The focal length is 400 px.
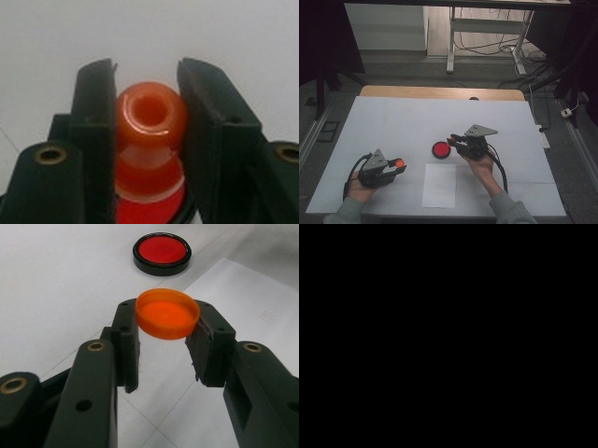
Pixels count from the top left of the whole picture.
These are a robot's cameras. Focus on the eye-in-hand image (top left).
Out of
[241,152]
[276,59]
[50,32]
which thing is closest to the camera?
[241,152]

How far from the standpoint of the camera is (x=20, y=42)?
0.897ft

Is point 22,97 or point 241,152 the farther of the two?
point 22,97

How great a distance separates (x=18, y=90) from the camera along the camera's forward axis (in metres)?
0.243

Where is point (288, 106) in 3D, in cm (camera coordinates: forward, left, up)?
(23.2, -7.8, 0.4)

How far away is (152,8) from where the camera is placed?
29.7cm

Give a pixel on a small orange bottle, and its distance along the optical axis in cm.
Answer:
(150, 137), 9.0 cm

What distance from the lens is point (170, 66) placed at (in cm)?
25.5

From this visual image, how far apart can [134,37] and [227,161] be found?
20.9 centimetres

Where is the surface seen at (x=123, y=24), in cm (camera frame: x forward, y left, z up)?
(28.6, 2.0, 6.4)

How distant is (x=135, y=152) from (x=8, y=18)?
241 millimetres

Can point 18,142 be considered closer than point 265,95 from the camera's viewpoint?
Yes

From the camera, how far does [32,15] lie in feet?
0.967

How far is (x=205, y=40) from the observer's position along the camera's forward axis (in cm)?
27.2

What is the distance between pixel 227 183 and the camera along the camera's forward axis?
78mm

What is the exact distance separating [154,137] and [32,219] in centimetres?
4.1

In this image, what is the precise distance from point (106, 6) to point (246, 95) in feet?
0.432

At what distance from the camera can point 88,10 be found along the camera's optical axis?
0.978 feet
